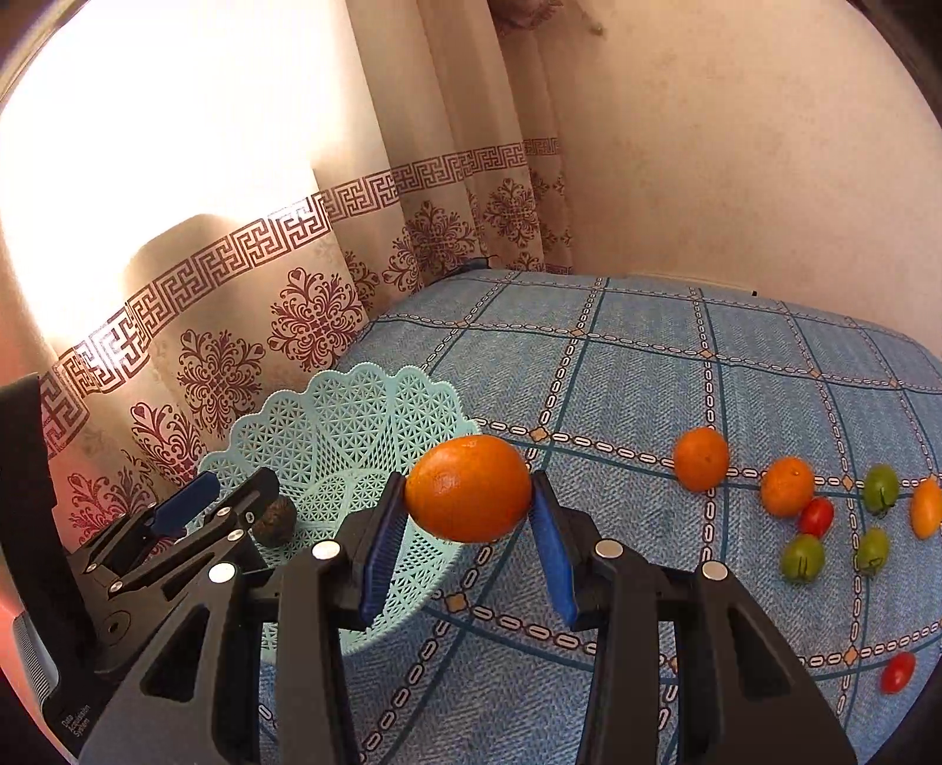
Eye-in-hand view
Input: If a cloth were dragged sideways across the view toward the left, which would be the final one it met, the dark wrinkled fruit near (272, 529) or the orange near (469, 489)?
Output: the dark wrinkled fruit
Input: Which way would a fan aimed from the orange near (469, 489) at the dark wrinkled fruit near (272, 529) push the air, right or left as seen by the camera?
Output: left
Input: Moving the dark wrinkled fruit near (272, 529) and the orange near (469, 489) only sideways so that one eclipses the other as seen from the camera, which gets eclipsed, the dark wrinkled fruit near (272, 529) or the orange near (469, 489)?
Output: the dark wrinkled fruit
